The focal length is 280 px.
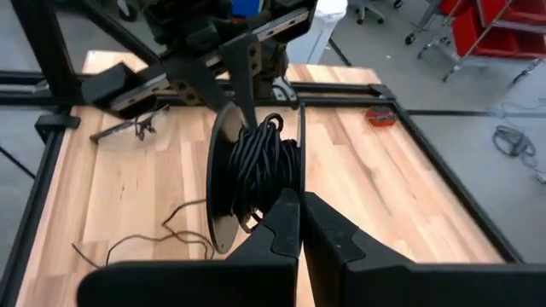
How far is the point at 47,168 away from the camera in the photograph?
41.2 centimetres

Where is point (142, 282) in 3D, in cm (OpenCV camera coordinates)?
(-1.7, 1.6, 3.5)

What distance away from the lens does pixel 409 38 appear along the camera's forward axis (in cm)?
317.4

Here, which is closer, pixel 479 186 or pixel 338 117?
pixel 338 117

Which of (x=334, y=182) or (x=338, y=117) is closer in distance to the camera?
(x=334, y=182)

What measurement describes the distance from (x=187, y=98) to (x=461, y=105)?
2.947 m

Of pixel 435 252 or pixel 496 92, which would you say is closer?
pixel 435 252

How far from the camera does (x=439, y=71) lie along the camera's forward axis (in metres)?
2.894

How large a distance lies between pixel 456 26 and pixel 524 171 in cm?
156.2

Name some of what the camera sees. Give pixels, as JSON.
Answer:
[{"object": "cord", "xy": [255, 170]}]

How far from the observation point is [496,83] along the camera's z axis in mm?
3023

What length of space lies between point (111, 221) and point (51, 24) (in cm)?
29.5

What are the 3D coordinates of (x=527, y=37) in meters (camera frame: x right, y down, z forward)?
(2.594, -1.207, 2.809)

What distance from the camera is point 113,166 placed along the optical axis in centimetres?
43.8

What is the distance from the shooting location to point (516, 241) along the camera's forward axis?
161.4 centimetres

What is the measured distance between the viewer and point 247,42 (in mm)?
195

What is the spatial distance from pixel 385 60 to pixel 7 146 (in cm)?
292.1

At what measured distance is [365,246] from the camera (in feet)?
0.211
